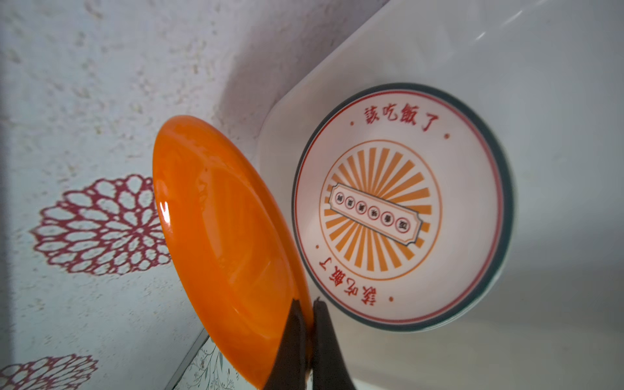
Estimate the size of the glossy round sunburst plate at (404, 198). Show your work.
Actual size ≈ 18.2 cm
Edge pixels: (292, 207), (513, 207)
Apparent size = 513 − 292 = 221 px
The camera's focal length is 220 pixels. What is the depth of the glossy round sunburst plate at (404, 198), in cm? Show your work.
Distance = focal length × actual size / apparent size = 220 × 18.2 / 221 = 18.1 cm
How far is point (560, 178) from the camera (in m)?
0.143
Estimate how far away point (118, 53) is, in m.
0.162
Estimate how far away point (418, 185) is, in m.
0.164
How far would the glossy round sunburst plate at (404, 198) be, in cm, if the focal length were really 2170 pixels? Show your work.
Distance = focal length × actual size / apparent size = 2170 × 18.2 / 221 = 178.7 cm
